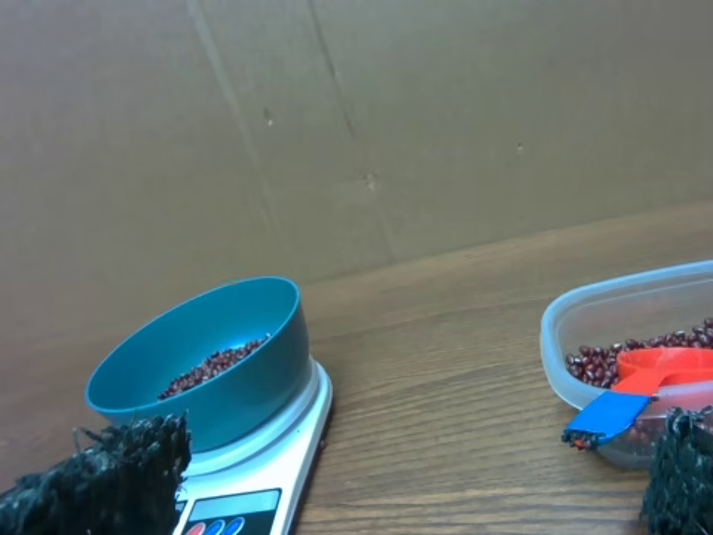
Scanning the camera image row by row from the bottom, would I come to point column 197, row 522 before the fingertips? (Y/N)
Y.

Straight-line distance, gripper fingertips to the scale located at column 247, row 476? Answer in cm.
Around 29.3 centimeters.

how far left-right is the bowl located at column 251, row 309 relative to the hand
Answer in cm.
16.2 centimeters to the left.

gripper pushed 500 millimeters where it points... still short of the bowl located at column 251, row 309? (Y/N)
N.

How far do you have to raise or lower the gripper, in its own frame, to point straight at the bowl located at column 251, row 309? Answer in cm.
15.2 centimeters down.

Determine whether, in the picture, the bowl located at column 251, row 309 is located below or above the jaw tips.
Above.

